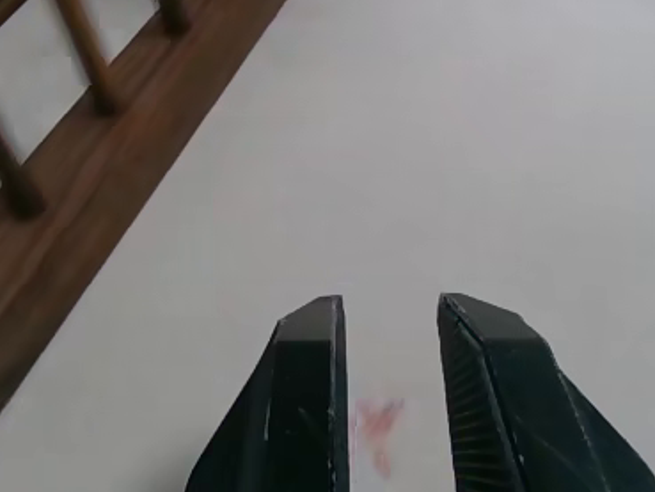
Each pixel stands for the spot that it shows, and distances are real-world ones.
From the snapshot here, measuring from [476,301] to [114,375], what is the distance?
88 mm

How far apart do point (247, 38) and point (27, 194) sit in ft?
0.304

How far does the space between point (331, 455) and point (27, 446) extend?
9.7cm

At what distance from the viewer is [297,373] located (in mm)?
75

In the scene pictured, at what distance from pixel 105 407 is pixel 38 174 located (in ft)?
0.210

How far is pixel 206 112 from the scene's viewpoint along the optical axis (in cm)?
20.5

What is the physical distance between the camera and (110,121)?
0.182 metres

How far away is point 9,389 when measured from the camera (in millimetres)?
148

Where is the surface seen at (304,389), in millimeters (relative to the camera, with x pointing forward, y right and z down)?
(73, -2, 15)

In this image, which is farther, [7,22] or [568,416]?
[7,22]

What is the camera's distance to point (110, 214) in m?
0.173

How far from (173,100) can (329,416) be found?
0.467ft

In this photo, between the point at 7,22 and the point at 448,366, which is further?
the point at 7,22

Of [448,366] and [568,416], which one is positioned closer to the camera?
[568,416]

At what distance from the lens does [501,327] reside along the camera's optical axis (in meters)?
0.081

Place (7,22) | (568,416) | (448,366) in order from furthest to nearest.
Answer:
(7,22) > (448,366) > (568,416)

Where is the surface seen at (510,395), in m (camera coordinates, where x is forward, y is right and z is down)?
(0.070, 0.018, 0.015)

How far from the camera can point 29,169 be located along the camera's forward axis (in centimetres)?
17.3

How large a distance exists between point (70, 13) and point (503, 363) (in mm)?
140

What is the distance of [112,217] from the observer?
0.174 metres

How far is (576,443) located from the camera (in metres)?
0.066

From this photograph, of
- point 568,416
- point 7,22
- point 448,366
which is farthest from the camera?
point 7,22

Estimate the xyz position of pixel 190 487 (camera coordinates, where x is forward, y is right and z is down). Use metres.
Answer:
(0.066, -0.013, 0.023)
